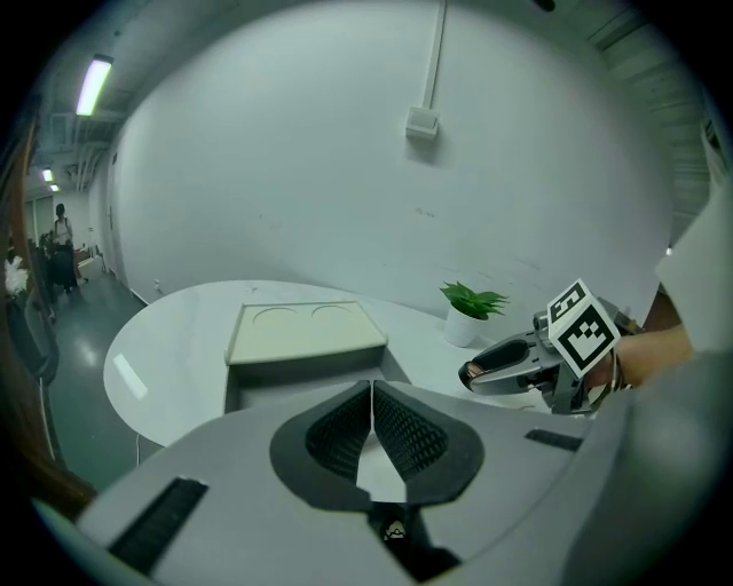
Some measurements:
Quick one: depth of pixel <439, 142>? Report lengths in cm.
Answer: Depth: 39.6 centimetres.
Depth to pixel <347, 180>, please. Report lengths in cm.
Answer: 47.9 centimetres from the camera.
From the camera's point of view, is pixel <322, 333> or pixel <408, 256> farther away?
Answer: Looks like pixel <408, 256>.
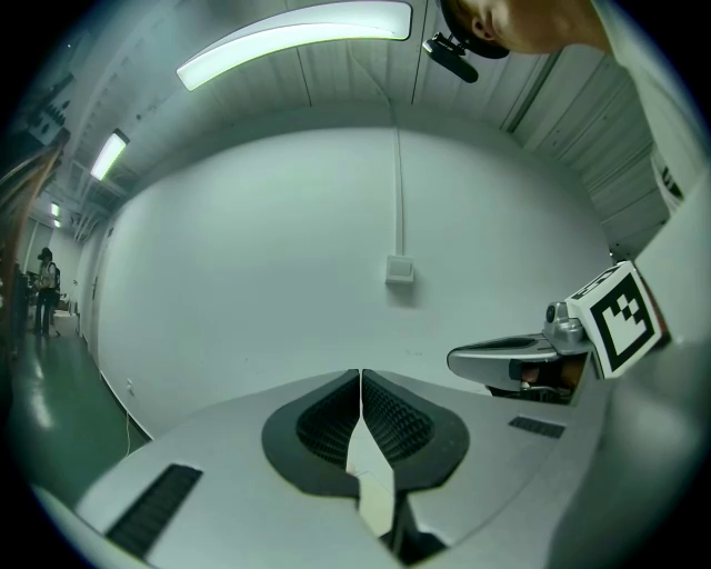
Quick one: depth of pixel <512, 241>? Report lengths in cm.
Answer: Depth: 56.2 centimetres.
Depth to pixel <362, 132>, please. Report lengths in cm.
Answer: 70.3 centimetres from the camera.
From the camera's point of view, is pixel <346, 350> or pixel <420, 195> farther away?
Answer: Looks like pixel <420, 195>.
